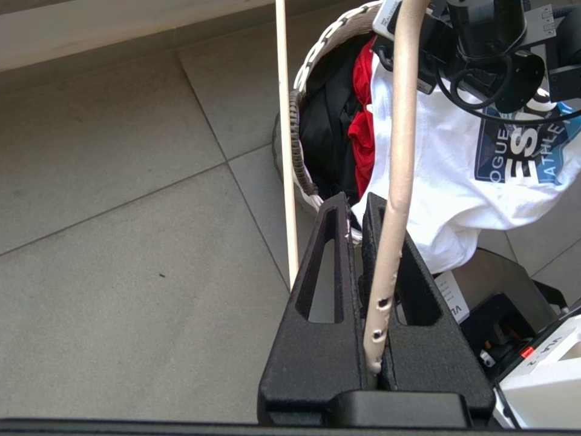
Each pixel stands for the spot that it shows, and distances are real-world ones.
Distance between the spot at pixel (48, 144) and the spot at pixel (189, 263) please
A rough figure will do.
Roughly 31 centimetres in a straight line.

Distance between the spot at pixel (493, 126) and the spot at pixel (131, 217) please
A rough figure will do.
Roughly 60 centimetres in a straight line.

Distance between the spot at pixel (259, 300) and the spot at pixel (15, 40) please
A rough figure will do.
Roughly 56 centimetres in a straight line.

nearer the camera? the spot at pixel (10, 41) or the spot at pixel (493, 126)
The closer one is the spot at pixel (493, 126).

Depth of the spot at pixel (15, 40) from the viewer? A rough figure will do.
It's roughly 57 centimetres from the lens.

What depth would a depth sensor at the camera report for the spot at pixel (48, 144)? A rough figure will do.
The camera is 69 centimetres from the spot at pixel (48, 144).

Check whether the distance from the camera to the spot at pixel (189, 263) exceeds 47 centimetres. Write 1 for yes and 0 for no.
1

